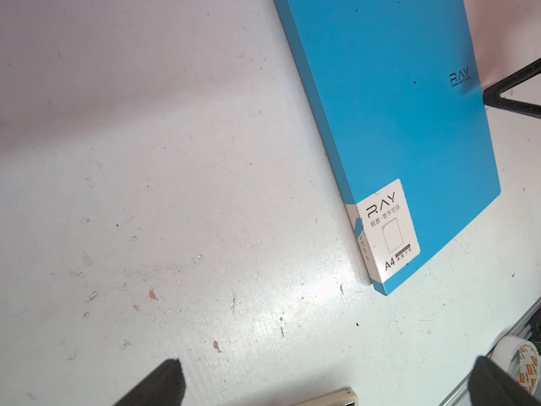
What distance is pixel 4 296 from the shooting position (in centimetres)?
20.1

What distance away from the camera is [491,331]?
0.37 meters

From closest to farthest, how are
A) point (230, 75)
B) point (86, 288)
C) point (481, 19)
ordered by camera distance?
1. point (86, 288)
2. point (230, 75)
3. point (481, 19)

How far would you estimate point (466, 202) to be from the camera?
12.36 inches

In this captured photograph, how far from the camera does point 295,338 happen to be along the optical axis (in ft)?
0.87

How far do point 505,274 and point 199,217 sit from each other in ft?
1.42

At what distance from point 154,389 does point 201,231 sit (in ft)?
0.50

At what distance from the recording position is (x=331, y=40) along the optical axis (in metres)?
0.24

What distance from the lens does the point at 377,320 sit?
0.30 meters

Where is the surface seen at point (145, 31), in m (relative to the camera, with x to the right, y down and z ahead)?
(-0.081, -0.107, 0.217)

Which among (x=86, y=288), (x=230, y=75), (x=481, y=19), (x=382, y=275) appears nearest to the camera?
(x=86, y=288)

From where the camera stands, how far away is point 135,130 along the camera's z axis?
21.7cm

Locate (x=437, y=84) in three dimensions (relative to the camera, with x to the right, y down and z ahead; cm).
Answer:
(18.5, -12.2, 29.6)

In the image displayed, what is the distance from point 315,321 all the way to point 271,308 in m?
0.05

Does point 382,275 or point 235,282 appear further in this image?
point 382,275

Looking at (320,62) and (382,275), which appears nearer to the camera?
(320,62)

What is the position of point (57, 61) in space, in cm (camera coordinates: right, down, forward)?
(-12.6, -7.9, 20.4)

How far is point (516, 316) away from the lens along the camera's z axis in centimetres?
38.6

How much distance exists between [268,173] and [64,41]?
14.6 centimetres

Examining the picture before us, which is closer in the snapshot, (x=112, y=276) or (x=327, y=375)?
(x=112, y=276)

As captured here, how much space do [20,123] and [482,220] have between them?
463 mm

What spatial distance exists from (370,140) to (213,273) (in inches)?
6.92

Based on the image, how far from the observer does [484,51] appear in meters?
0.34
